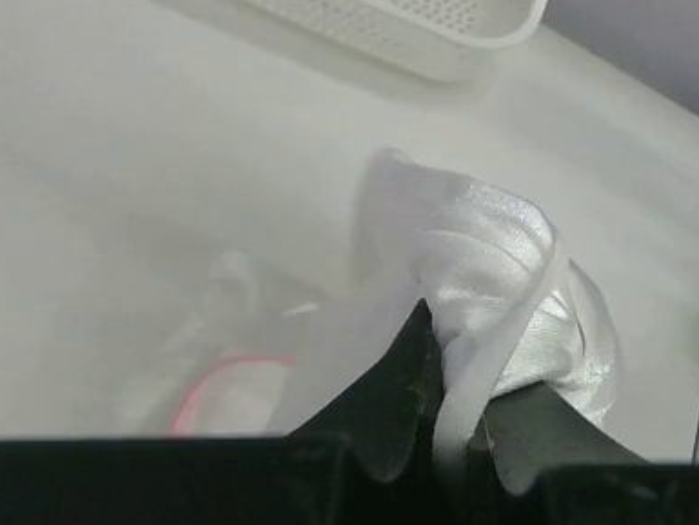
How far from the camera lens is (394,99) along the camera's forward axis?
2.063 ft

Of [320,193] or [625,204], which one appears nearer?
[320,193]

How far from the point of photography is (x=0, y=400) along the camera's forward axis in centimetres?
46.0

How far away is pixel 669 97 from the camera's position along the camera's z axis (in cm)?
78.2

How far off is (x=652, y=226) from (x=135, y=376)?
0.467 meters

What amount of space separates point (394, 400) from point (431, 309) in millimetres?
44

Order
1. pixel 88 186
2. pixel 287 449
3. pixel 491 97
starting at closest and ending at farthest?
pixel 287 449 → pixel 88 186 → pixel 491 97

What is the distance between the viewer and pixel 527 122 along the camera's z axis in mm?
658

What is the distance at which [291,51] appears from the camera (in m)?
0.623

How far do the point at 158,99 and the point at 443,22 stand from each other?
0.280 m

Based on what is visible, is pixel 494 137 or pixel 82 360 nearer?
pixel 82 360

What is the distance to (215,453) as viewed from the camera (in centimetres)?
3.6

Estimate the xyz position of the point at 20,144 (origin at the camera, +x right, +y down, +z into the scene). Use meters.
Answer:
(-0.229, -0.084, 0.529)

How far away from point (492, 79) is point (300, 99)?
195 millimetres

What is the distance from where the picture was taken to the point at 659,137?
697 millimetres

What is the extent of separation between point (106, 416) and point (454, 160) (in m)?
0.338

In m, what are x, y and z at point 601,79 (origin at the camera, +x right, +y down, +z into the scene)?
(0.265, -0.194, 0.712)

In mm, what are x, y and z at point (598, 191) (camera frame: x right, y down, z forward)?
(235, -67, 646)

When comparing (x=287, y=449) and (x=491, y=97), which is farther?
(x=491, y=97)

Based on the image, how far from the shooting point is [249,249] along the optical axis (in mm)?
538

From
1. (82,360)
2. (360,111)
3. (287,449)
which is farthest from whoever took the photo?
(360,111)

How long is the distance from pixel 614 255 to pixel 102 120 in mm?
439

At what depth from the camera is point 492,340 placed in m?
0.111
